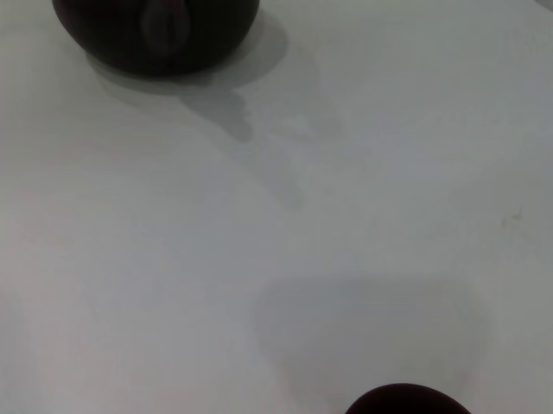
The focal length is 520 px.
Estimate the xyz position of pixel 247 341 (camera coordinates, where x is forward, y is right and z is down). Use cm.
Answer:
(22.2, -1.5, 5.6)

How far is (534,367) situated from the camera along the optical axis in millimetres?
217

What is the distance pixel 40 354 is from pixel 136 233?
7.0 cm

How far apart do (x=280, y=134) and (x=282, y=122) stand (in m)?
0.01

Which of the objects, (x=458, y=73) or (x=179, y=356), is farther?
(x=458, y=73)

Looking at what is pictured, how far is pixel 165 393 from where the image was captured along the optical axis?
20.6 cm

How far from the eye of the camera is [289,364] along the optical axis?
216 millimetres

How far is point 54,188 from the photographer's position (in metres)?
0.28

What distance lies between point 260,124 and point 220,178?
51 mm

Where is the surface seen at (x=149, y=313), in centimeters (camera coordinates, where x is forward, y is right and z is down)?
(23.0, -5.8, 4.6)

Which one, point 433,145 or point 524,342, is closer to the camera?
point 524,342

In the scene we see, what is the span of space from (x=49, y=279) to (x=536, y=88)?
31.6cm

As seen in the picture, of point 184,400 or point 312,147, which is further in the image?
point 312,147

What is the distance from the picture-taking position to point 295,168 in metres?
0.29

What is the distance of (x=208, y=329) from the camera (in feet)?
0.74

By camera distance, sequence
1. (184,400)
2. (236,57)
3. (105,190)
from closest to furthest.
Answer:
(184,400) < (105,190) < (236,57)

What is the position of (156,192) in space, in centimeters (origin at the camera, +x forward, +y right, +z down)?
(27.9, -6.7, -0.8)

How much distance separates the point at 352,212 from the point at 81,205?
0.14 meters

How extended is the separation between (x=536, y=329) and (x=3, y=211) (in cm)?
25.9

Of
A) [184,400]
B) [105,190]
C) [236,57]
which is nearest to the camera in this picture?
[184,400]

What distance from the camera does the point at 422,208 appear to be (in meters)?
0.28

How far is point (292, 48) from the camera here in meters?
0.38

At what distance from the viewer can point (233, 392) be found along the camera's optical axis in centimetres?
20.7
